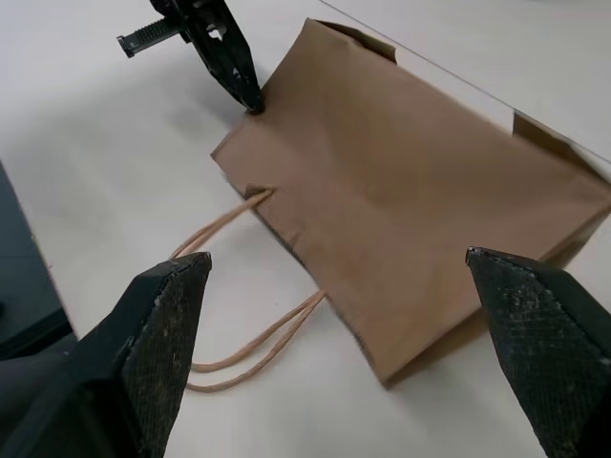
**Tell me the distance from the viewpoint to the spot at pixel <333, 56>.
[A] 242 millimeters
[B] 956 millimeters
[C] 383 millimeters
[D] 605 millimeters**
A

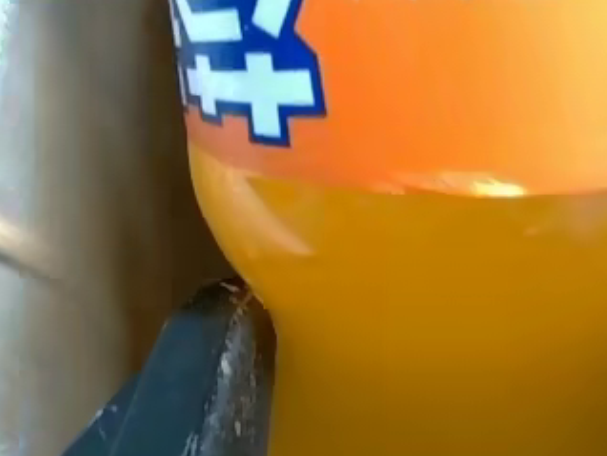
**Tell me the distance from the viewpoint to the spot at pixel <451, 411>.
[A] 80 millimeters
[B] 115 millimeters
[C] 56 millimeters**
A

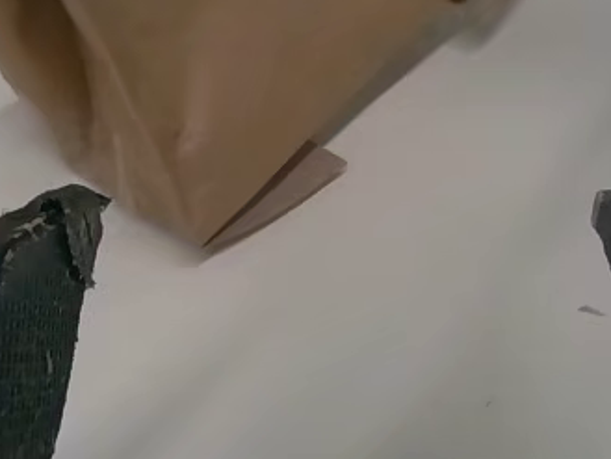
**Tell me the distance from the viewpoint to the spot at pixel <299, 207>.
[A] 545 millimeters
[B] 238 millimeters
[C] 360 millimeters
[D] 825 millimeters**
B

